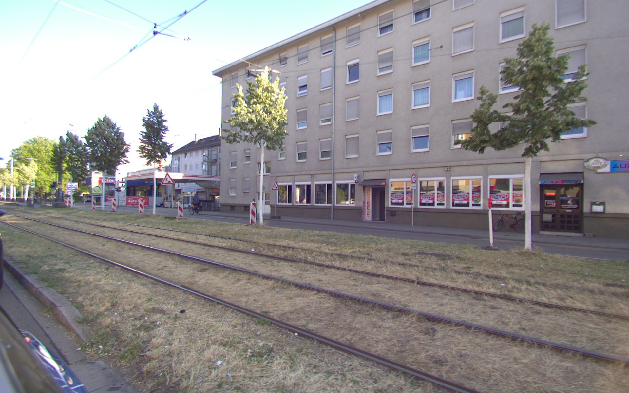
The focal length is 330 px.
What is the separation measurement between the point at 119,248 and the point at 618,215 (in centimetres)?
1994

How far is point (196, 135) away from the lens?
243 ft

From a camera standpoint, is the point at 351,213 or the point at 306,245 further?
the point at 351,213

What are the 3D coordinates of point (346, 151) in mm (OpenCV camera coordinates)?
(2767, -3157, 24296)

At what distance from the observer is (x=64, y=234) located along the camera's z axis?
461 inches

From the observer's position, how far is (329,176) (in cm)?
2529

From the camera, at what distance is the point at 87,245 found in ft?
30.3

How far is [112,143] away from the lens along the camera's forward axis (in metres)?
28.6

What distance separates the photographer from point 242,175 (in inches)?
1263

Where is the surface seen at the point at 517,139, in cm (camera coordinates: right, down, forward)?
(570, -149, 894)

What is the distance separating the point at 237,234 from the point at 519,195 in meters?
14.8

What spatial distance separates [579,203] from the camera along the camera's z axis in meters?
15.9

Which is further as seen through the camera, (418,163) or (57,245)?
(418,163)

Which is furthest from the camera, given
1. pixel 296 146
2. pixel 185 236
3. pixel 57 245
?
pixel 296 146

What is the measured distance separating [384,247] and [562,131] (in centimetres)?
480

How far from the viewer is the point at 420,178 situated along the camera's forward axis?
20641 mm

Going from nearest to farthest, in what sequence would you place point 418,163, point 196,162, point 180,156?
point 418,163
point 196,162
point 180,156

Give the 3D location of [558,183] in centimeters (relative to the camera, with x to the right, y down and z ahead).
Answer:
(1243, -57, 1632)

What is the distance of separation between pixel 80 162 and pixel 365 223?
31.2 m

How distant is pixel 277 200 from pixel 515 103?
75.1 ft

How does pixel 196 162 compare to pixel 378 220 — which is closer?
pixel 378 220

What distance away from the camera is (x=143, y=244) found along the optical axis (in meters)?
9.44

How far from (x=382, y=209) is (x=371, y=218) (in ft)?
9.06
